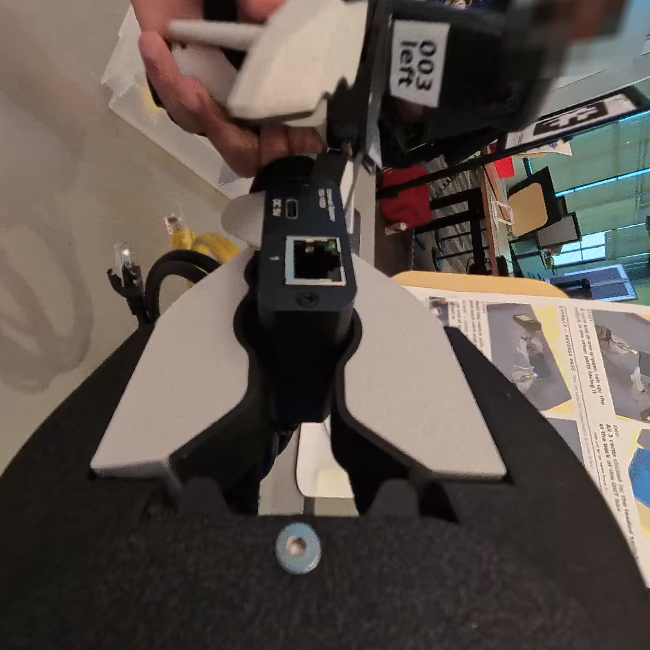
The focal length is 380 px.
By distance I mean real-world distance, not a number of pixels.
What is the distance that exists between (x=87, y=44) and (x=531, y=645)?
45.0cm

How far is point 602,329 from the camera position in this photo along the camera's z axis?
1.521 feet

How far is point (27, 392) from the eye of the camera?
25.0cm

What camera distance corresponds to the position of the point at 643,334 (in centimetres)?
46.5

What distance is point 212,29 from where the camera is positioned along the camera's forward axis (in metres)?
0.105

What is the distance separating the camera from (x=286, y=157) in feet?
0.609

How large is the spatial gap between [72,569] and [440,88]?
0.754 feet

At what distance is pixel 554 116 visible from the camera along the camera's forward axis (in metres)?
1.001

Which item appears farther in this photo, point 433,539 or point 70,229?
point 70,229

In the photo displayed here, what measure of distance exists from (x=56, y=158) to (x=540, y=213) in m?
2.863

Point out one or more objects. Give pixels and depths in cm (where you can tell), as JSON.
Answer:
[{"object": "free yellow plug", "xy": [184, 238]}, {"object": "black switch", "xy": [305, 305], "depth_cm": 7.7}, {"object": "printed instruction sheet", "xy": [629, 397], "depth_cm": 43.8}]

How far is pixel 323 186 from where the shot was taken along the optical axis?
0.328 feet

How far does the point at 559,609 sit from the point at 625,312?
53.7 centimetres

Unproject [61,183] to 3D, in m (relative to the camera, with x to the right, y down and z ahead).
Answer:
(-0.211, -0.116, 0.274)

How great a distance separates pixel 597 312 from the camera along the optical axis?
471 millimetres

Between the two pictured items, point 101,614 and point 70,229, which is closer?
point 101,614

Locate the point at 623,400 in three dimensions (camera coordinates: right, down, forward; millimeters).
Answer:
(317, 74, 437)
